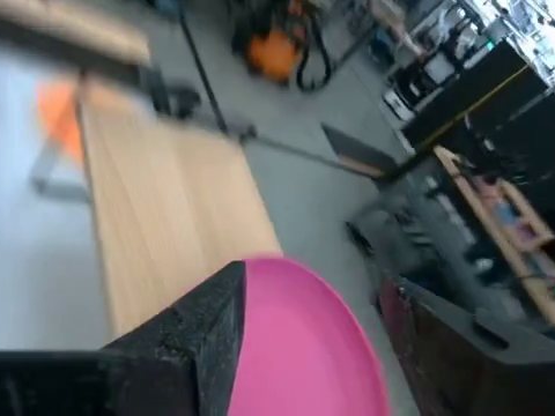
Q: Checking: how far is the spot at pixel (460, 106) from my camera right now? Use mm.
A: 3186 mm
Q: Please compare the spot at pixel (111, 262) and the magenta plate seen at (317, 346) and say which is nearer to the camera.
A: the spot at pixel (111, 262)
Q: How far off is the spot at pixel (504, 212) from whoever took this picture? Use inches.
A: 83.8 in
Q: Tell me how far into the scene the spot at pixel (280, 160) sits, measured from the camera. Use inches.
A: 102.2 in
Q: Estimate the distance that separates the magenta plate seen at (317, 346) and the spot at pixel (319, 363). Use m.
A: 0.014 m
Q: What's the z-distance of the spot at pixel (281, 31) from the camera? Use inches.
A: 113.8 in
